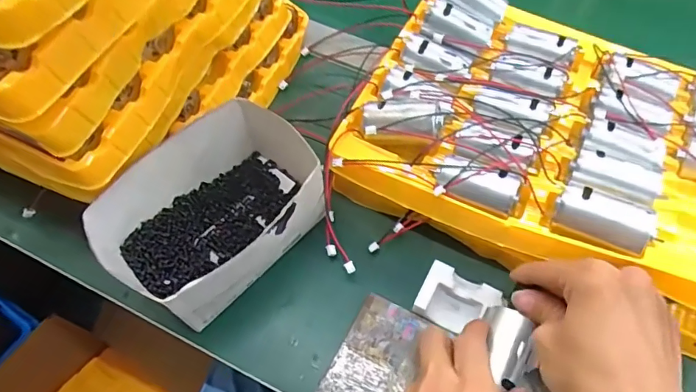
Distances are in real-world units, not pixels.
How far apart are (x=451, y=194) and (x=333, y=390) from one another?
161mm

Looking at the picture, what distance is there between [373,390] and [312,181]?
0.500ft

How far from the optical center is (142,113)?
0.33m

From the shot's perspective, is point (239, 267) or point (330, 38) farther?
point (330, 38)

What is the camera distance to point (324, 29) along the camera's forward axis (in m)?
0.51

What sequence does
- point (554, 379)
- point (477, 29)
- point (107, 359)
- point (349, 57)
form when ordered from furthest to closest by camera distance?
point (107, 359) > point (349, 57) > point (477, 29) > point (554, 379)

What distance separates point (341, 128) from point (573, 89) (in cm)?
20.3

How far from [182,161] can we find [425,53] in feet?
0.72

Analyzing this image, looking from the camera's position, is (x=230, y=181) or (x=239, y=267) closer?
(x=239, y=267)

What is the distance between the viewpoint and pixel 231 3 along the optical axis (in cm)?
37.5

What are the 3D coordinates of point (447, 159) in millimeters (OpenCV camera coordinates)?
(75, -27, 351)

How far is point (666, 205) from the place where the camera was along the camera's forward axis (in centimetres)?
33.2

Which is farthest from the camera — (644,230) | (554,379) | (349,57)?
(349,57)

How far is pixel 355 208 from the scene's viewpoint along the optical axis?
40.9 centimetres

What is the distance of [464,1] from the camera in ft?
1.36

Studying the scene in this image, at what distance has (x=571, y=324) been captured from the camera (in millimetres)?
247

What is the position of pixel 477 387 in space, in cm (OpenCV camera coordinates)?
(6.9, 10.1, 24.9)

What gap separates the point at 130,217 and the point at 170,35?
13.9 cm

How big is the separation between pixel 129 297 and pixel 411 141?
0.815 feet

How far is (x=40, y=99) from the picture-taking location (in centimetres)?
25.8

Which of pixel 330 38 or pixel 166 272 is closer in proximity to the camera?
pixel 166 272

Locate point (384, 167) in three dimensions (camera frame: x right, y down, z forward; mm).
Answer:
(29, -22, 367)

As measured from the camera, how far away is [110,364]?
934mm
